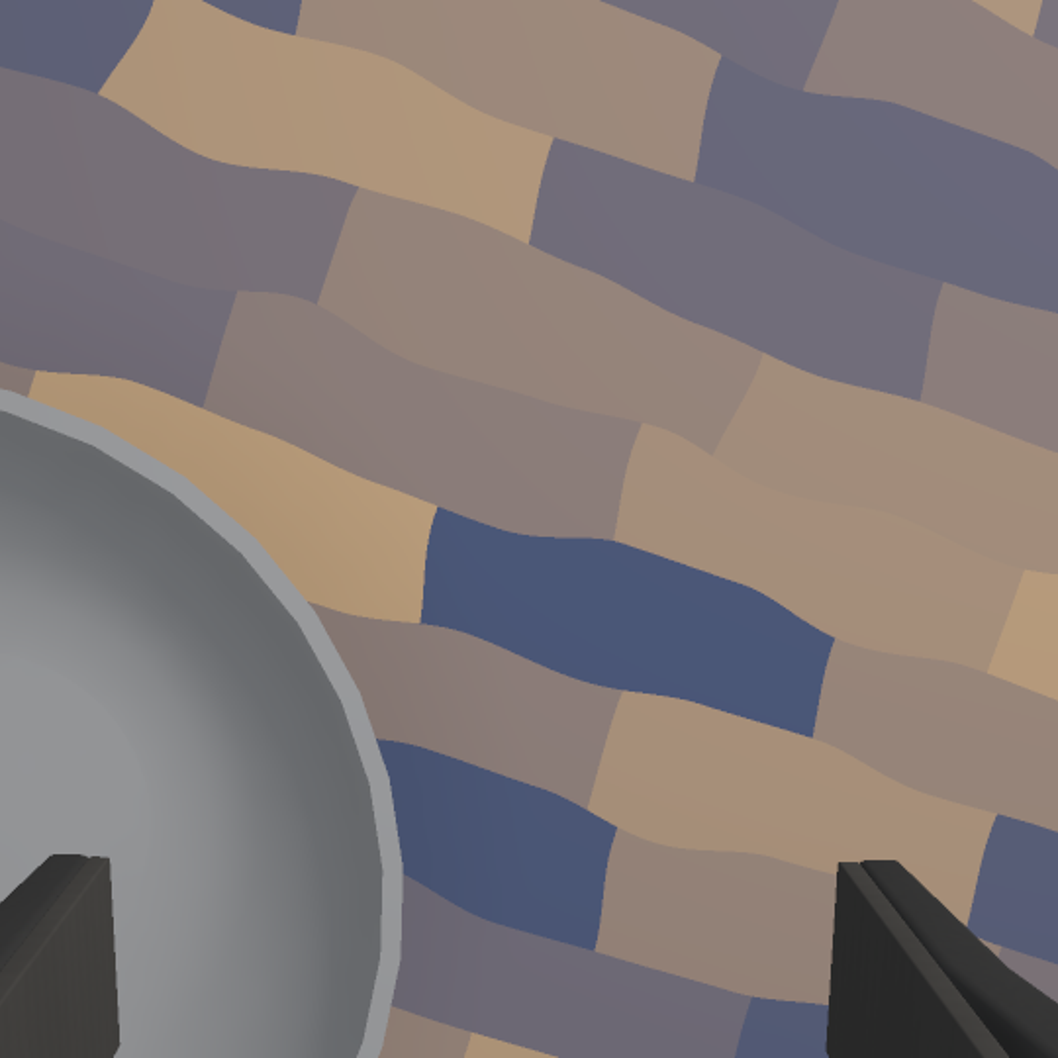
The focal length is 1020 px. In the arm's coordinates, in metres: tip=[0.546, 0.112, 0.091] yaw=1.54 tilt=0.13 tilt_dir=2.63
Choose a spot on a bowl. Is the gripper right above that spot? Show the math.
Bowl: at (44, 712)
Where the gripper would land: (447, 763)
Offset right in the picture: about -0.072 m
Offset up in the picture: about 0.011 m
Picture right, in the arm's axes = (cos(yaw), sin(yaw)) = (cos(1.54), sin(1.54)) = (0.031, 1.000)
Picture up, in the arm's axes = (-sin(yaw), cos(yaw)) = (-1.000, 0.031)
Move = offset right * picture right + offset up * picture up = -0.072 * (0.031, 1.000) + 0.011 * (-1.000, 0.031) = (-0.013, -0.072) m
New position = tip + move = (0.546, 0.112) + (-0.013, -0.072) = (0.533, 0.040) m
Distance to move = sqrt((-0.013)^2 + (-0.072)^2) = 0.073 m
Lined up (within 0.02 m)? 0.073 >= 0.02, so no
